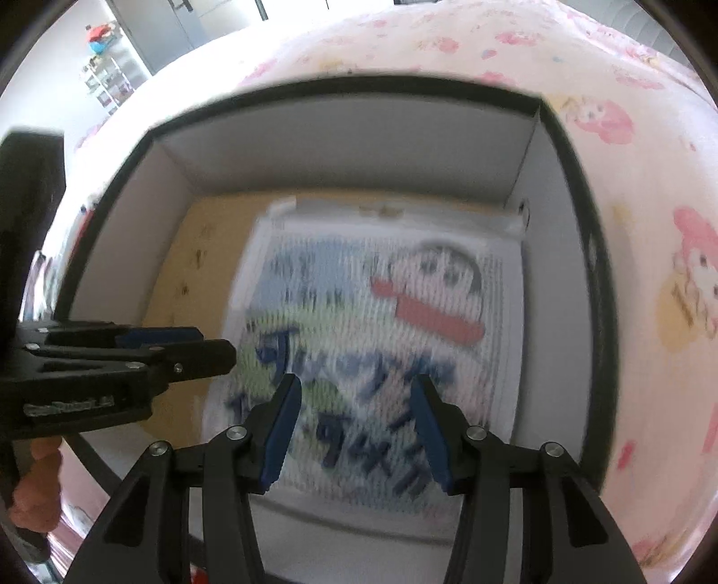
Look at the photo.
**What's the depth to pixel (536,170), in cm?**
Approximately 12.2 centimeters.

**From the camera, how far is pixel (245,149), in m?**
It's roughly 0.189 meters from the lens.

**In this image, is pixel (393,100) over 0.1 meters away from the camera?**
Yep.

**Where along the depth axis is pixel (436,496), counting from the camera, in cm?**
11.2 centimeters from the camera.

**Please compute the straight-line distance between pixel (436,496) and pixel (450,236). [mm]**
Around 142 millimeters.

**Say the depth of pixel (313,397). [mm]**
Approximately 138 millimeters.

